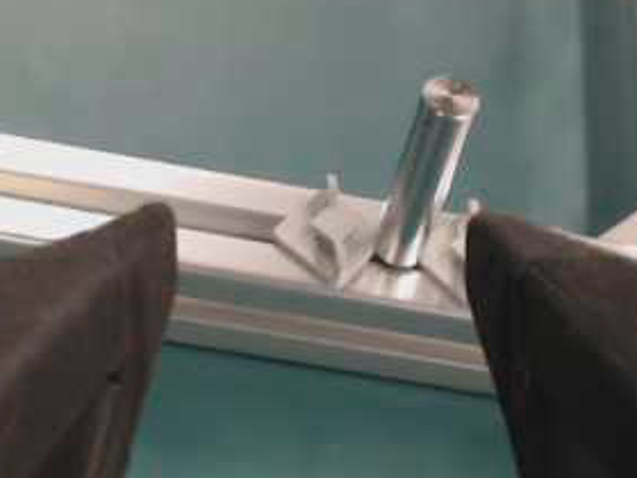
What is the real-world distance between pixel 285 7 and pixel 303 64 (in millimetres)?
23

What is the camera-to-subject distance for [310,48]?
1.356 ft

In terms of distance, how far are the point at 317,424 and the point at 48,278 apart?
0.742 feet

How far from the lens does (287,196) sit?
0.340 metres

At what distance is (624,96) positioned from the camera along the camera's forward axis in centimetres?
42.3

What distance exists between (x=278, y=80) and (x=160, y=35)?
1.42 inches

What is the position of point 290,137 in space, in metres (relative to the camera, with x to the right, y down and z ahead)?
(-0.008, -0.027, 0.390)

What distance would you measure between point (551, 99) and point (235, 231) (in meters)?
0.124

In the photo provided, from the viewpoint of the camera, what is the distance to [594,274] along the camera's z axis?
0.392 feet

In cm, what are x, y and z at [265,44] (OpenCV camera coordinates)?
(-1.5, -5.6, 41.1)

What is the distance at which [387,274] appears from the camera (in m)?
0.331

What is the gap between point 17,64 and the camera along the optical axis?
0.389 m

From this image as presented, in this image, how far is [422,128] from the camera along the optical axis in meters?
0.301

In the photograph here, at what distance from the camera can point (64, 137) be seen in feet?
1.233

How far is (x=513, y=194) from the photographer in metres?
0.391

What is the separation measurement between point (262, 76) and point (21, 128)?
7.0 cm

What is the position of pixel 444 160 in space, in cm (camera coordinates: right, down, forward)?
(2.7, -1.7, 30.6)

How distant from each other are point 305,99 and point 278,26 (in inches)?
1.14
